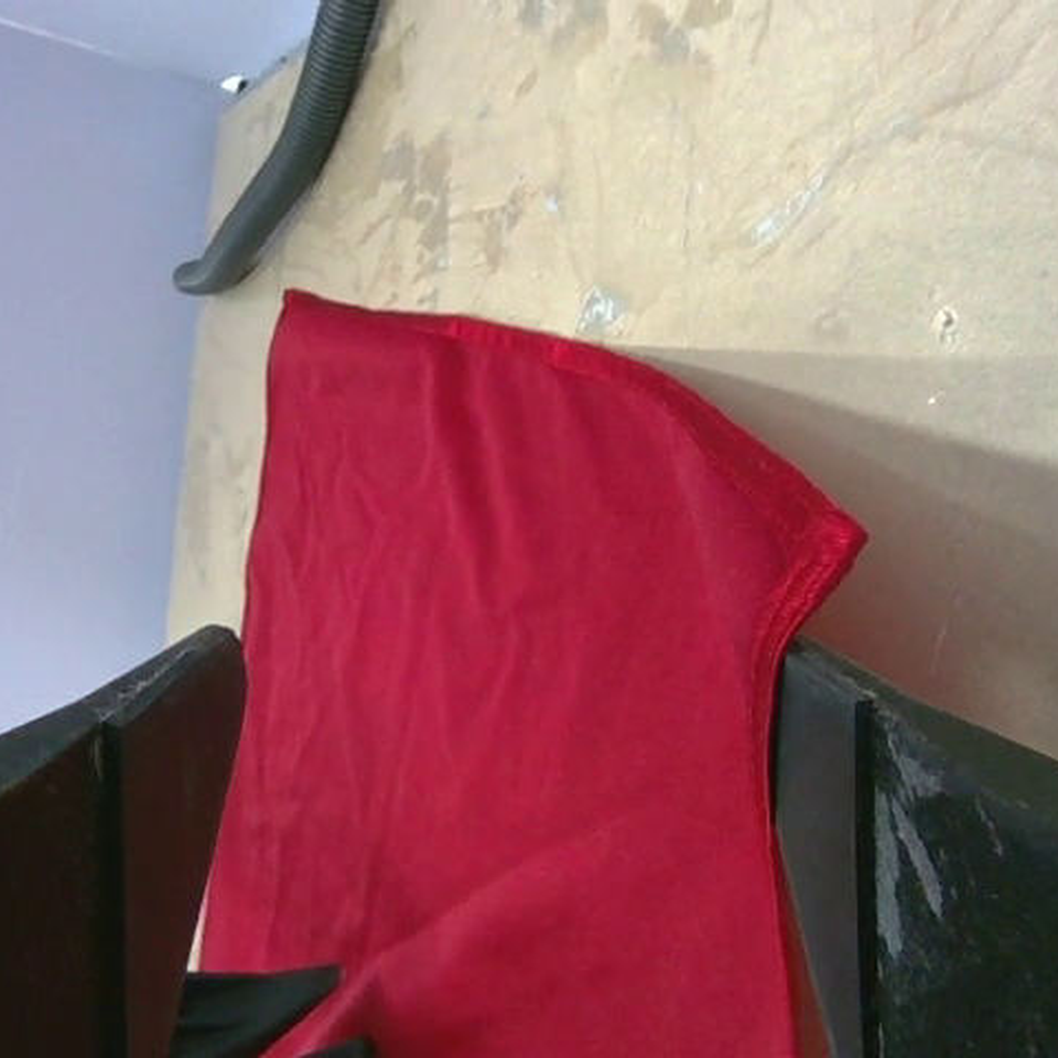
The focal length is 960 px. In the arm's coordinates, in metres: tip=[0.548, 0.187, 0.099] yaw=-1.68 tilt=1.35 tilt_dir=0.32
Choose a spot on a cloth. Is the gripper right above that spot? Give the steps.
Cloth: at (547, 560)
Going straight down, the gripper lands at: (844, 659)
Error right in the picture ≈ -0.102 m
Error up in the picture ≈ 0.036 m
Picture right, in the arm's axes = (cos(yaw), sin(yaw)) = (cos(-1.68), sin(-1.68)) = (-0.109, -0.994)
Picture up, in the arm's axes = (-sin(yaw), cos(yaw)) = (0.994, -0.109)
Move = error right × picture right + error up × picture up = -0.102 × (-0.109, -0.994) + 0.036 × (0.994, -0.109) = (0.047, 0.097) m
Target = tip + move = (0.548, 0.187) + (0.047, 0.097) = (0.595, 0.284) m
Length of the move = √(0.047² + 0.097²) = 0.108 m
Lined up (within 0.02 m)? 0.108 ≥ 0.02, so no
